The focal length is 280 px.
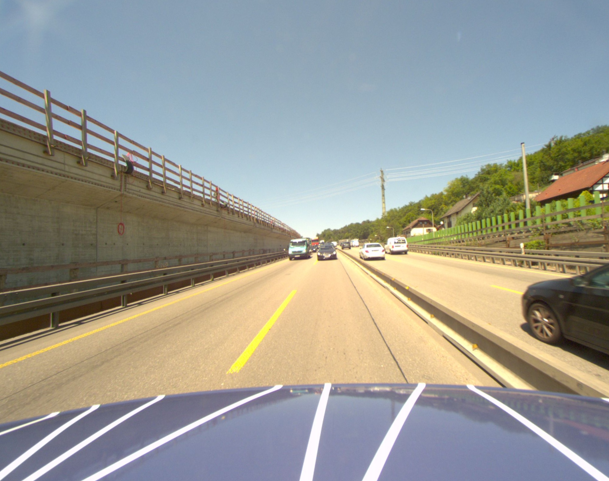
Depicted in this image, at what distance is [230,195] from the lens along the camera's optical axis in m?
24.0

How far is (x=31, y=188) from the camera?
8929 mm

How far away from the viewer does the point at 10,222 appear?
890cm

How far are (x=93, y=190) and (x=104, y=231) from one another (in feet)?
7.60

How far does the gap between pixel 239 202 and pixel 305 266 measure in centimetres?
947

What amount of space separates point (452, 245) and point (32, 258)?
2525cm

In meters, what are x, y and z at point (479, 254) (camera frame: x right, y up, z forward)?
(11.32, -0.88, 16.94)

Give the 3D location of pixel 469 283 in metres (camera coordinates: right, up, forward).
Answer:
(6.26, -1.61, 9.93)

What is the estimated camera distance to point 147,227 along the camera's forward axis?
14.9 meters

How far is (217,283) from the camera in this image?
13.9 meters

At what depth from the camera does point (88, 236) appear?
450 inches

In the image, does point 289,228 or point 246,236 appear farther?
point 289,228

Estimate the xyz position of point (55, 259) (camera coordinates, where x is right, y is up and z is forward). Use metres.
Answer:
(-8.27, -0.66, 10.11)

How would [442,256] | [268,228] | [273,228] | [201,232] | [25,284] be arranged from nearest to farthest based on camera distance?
[25,284], [201,232], [442,256], [268,228], [273,228]

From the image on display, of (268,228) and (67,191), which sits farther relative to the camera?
(268,228)

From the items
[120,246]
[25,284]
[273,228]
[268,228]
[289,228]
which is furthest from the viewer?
[289,228]

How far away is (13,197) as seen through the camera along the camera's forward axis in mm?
8922

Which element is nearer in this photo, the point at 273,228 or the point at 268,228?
the point at 268,228

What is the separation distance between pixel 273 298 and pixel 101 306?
430 centimetres

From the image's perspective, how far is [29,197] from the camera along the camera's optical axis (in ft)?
30.3

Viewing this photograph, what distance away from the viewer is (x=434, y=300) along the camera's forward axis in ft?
24.1

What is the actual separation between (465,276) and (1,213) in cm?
1625

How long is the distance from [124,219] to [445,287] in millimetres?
13916
